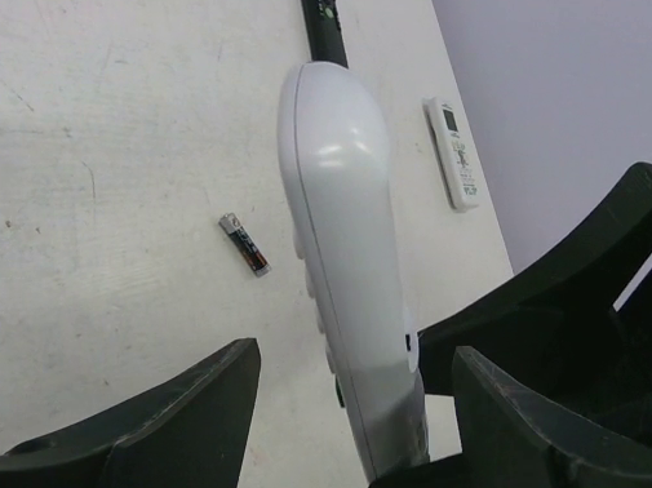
[request] In the frame, are the jaws right or left of the black remote?
a: left b: right
[reply] b
[request] To close up the space between the gripper and the slim battery, which way should the gripper move sideways?
a: right b: left
[reply] b
[request] The slim battery stays where it is. Does the black remote need to move up or down in the image to get there?
a: down b: up
[reply] a
